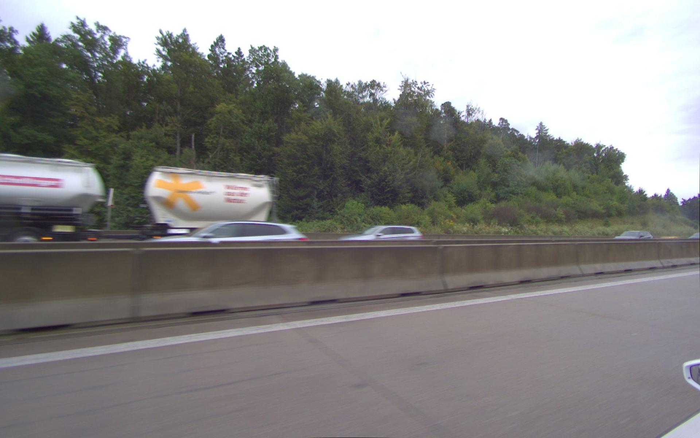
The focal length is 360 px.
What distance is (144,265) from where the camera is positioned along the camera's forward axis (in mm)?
5414

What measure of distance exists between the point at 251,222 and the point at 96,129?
4051cm

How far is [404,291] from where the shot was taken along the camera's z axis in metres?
7.62

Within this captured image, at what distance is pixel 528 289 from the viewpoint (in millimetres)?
8276

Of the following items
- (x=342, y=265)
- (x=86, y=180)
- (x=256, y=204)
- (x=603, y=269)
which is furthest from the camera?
(x=256, y=204)

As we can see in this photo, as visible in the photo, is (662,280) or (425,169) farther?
(425,169)

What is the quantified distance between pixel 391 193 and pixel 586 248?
1589 inches

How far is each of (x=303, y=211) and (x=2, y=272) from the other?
1426 centimetres

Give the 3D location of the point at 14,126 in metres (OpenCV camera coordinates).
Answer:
(-41.11, -11.10, 43.68)

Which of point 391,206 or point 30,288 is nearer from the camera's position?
point 30,288

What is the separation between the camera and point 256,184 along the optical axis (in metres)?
17.6

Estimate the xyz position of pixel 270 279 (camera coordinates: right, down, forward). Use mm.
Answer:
(-1434, 972, 6292)

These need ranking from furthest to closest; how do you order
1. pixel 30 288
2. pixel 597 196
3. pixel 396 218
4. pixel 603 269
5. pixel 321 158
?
pixel 597 196, pixel 321 158, pixel 396 218, pixel 603 269, pixel 30 288

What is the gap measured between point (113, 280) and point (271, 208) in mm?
12787

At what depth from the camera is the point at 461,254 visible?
28.4ft

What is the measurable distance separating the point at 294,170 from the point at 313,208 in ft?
19.4

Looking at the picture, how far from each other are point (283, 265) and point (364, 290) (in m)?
1.69

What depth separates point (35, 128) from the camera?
44.7 m

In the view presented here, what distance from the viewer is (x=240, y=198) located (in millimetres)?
17013

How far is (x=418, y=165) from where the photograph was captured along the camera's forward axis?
195 ft

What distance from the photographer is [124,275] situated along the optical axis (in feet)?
17.3

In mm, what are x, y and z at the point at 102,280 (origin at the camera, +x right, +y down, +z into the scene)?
(-3587, 806, 5149)

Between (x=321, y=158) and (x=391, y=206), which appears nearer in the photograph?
(x=391, y=206)
